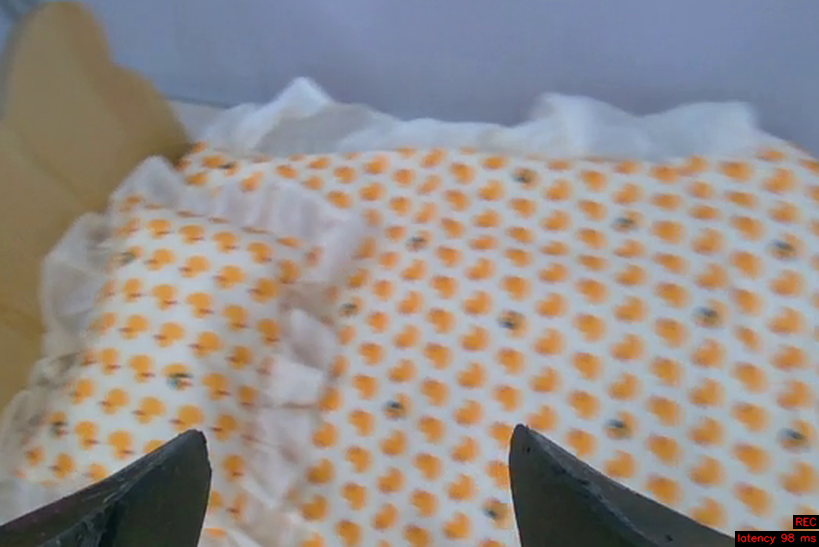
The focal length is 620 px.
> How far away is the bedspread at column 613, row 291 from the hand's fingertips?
~10.5 inches
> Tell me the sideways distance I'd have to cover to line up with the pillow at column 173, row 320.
Left 4.4 inches
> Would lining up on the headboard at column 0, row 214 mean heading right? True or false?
False
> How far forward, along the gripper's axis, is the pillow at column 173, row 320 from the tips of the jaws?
~6.5 inches
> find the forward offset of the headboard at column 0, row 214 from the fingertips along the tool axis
~7.8 inches
